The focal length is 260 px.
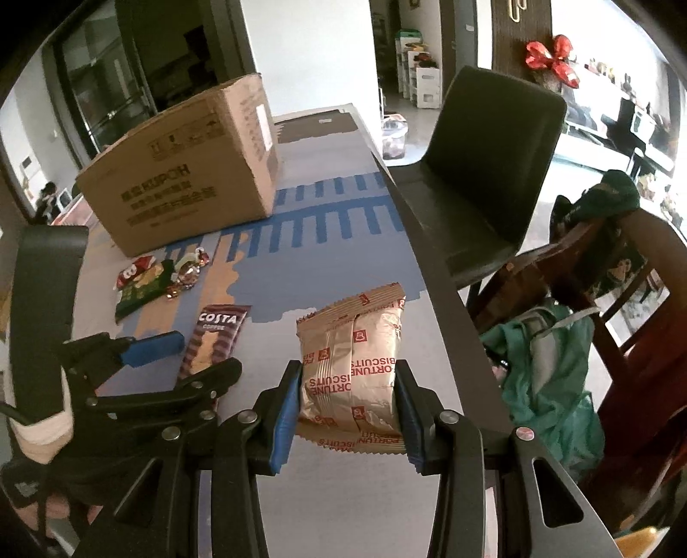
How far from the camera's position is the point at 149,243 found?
0.862 feet

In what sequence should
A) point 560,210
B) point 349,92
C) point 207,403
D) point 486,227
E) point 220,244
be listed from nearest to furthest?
point 207,403
point 220,244
point 560,210
point 486,227
point 349,92

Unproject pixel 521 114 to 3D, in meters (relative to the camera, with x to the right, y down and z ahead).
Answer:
(0.354, -0.369, 0.356)

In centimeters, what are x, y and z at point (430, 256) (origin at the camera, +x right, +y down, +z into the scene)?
(6.8, -3.2, 21.0)

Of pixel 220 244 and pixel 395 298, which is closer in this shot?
pixel 395 298

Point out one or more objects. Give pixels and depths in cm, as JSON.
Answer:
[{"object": "dark chair", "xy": [485, 172], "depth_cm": 50.0}]

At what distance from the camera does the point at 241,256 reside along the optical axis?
0.787ft

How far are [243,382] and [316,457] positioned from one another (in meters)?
0.072

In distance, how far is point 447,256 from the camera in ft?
1.664

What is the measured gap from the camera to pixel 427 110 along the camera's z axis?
2.674 m

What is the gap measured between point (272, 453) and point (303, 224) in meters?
0.225

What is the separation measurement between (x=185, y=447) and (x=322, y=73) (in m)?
1.470

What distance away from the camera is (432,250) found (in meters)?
0.213

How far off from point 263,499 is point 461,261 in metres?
0.507

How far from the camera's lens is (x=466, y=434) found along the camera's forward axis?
0.066 meters

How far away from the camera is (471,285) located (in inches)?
20.62

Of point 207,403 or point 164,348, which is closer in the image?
point 207,403

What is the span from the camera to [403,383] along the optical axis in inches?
3.77
